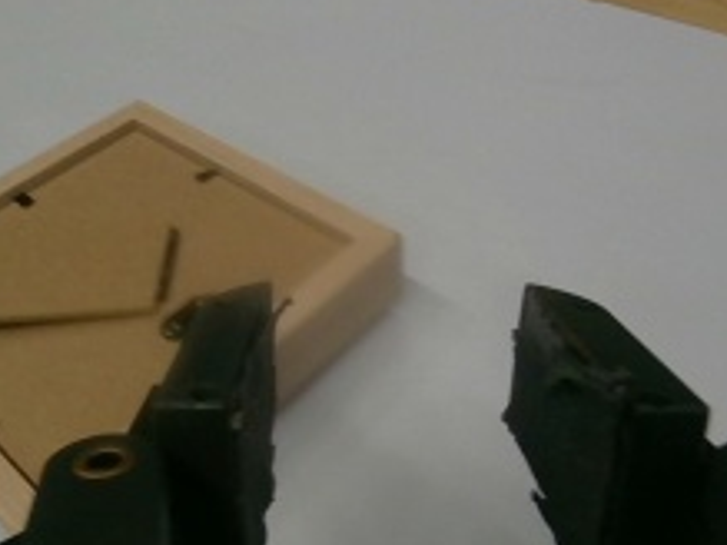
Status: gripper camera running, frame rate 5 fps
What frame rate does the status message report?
5 fps
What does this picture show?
It shows a light wooden frame lying face down on a white surface, with two dark gripper fingers in the foreground.
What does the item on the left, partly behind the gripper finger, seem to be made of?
Light wood and brown board
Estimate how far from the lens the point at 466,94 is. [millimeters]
around 306 millimetres
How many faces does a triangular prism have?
A triangular prism has five faces.
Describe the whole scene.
A pale wooden frame with a brown back panel rests on a plain white surface and runs off the left side of the view. Two dark, worn gripper fingers reach up from the bottom, the left one overlapping the frame. A bit of another wood-coloured object or edge shows in the top right corner.
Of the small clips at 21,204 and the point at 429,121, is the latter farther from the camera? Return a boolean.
true
